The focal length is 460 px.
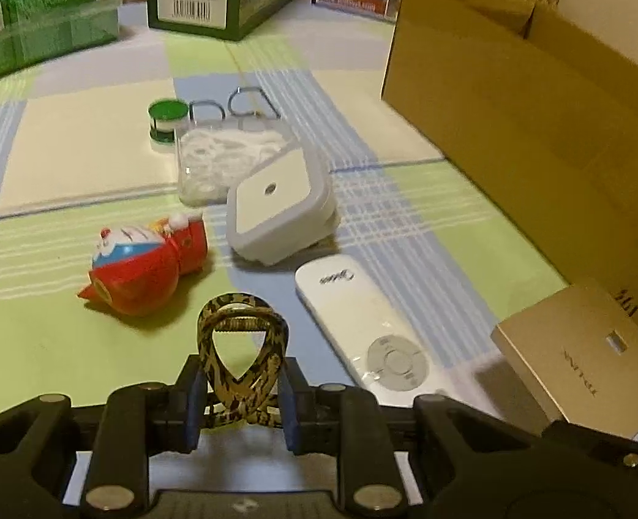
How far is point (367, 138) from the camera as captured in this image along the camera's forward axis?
38.2 cm

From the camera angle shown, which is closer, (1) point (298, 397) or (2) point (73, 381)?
(1) point (298, 397)

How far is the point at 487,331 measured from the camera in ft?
0.851

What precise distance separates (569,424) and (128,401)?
0.548 ft

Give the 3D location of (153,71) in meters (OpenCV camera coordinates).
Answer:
(-0.161, -0.191, 0.411)

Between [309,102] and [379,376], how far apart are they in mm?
287

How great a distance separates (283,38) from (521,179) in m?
0.352

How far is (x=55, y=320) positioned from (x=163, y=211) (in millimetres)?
103

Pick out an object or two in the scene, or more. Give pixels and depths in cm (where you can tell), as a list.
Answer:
- white remote [370, 331]: 22.5 cm
- white-grey square night light [278, 200]: 24.5 cm
- green-capped bottle [168, 117]: 30.3 cm
- red Doraemon toy [147, 265]: 19.8 cm
- leopard-print hair clip [241, 356]

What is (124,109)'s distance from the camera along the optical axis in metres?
0.356

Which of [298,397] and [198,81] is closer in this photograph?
[298,397]

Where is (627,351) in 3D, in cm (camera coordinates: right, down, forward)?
(16.3, 4.6, 19.4)

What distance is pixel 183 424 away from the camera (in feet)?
0.309

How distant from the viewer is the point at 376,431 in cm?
8.6

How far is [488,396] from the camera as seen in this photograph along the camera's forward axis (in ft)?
0.747

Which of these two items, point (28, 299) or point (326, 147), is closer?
point (28, 299)

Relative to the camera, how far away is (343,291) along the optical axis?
24.1 cm

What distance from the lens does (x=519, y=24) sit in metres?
0.441
